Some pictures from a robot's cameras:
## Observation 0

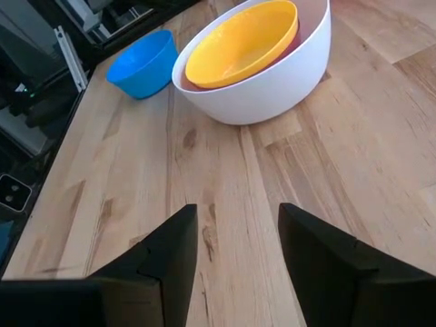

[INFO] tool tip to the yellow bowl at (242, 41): 0.28 meters
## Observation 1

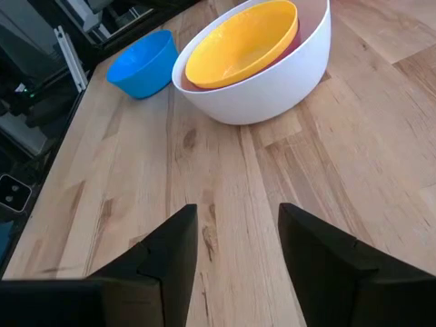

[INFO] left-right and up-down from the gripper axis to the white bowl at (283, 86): 0.05 meters to the right, 0.03 meters up
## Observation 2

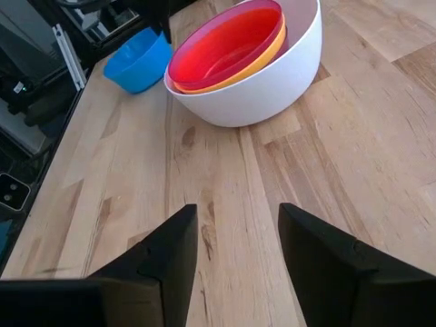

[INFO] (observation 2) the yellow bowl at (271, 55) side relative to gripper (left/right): Right
